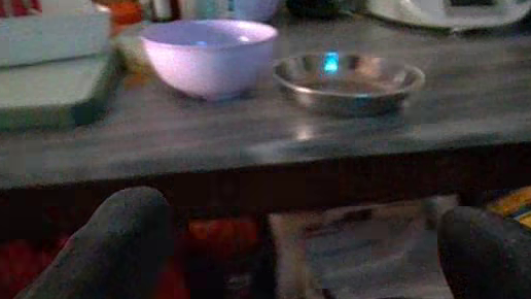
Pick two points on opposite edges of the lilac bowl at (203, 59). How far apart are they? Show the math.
Actual size ≈ 12.3 cm
Opposite edges: (149, 59), (272, 59)
Size in pixels = 272 - 149 = 123 px
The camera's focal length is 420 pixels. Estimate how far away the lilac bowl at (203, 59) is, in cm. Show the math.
Distance = focal length · actual size / size in pixels = 420 · 12.3 / 123 = 42.0 cm
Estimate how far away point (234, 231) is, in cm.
100.0
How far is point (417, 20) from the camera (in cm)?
73.0
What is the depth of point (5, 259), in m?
0.613
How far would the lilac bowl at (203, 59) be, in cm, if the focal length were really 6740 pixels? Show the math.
Distance = focal length · actual size / size in pixels = 6740 · 12.3 / 123 = 674.0 cm
